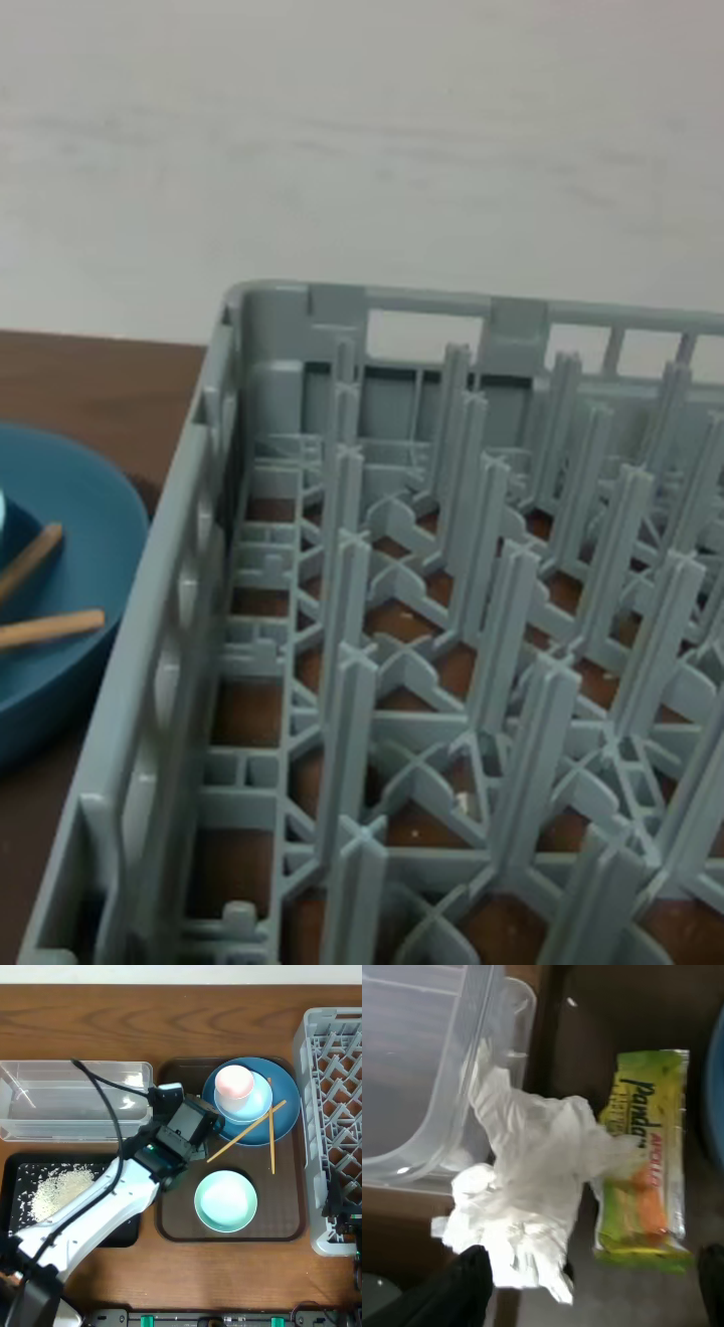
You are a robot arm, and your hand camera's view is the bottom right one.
Within 20 mm, is the end effector aimed at the yellow-green snack wrapper at (649,1161)? Return a boolean.
=> False
The crumpled white tissue at (529,1182): left or right of the hand?
=> Left.
Give the along-axis distance from the fingertip plane to the yellow-green snack wrapper at (649,1161).
=> 96 mm.
